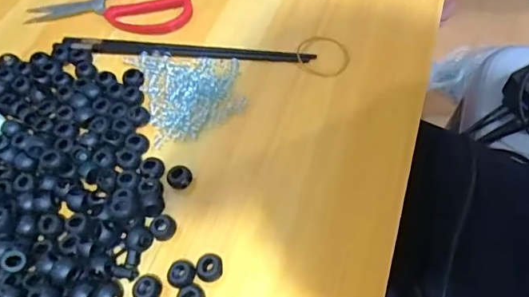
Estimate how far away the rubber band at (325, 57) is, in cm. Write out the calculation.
Edges: (297, 53), (349, 53)
Real size ≈ 4.6 cm
Size in the image = 349 − 297 = 52 px
Focal length ≈ 470 px
Distance from the camera = focal length × real size / size in the image = 470 × 4.6 / 52 = 41.6 cm
